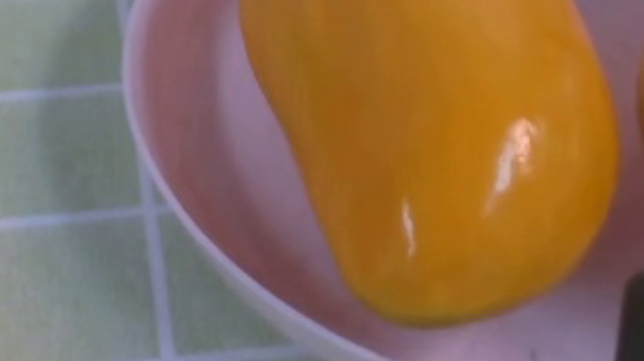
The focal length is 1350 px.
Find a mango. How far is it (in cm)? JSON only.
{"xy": [425, 61], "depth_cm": 23.6}
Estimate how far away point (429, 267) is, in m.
0.224
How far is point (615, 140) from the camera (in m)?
0.250
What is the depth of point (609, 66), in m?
0.319
